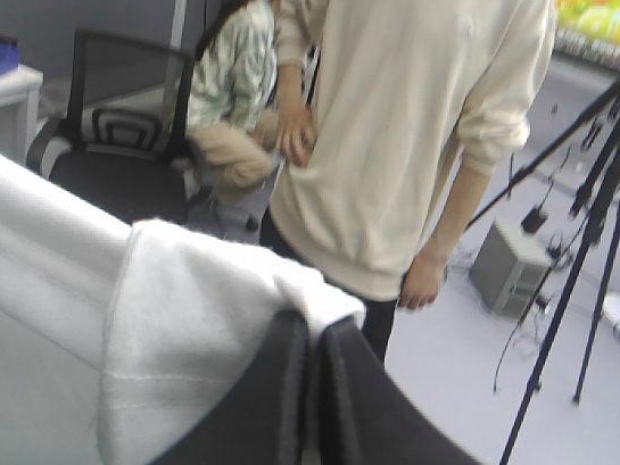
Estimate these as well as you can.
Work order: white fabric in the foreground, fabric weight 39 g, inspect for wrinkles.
Okay, how far behind the cloth @ (196, 321) does pixel (493, 326) sit (millimetres)? Tell me briefly.
Answer: That's about 2429mm.
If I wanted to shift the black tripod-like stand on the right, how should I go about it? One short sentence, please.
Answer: Grip it firmly by its legs and keep it upright, watching for the cables on the floor.
Work out whether pixel (149, 289) or pixel (314, 133) is the more distant one. Tell me briefly.
Answer: Pixel (314, 133) is the more distant one.
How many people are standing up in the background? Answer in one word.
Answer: One
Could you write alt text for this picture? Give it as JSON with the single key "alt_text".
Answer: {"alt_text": "White fabric hanging in the foreground, with a standing person in a cream top and a seated person behind it in a room with a pale floor."}
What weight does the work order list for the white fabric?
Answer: 39 g
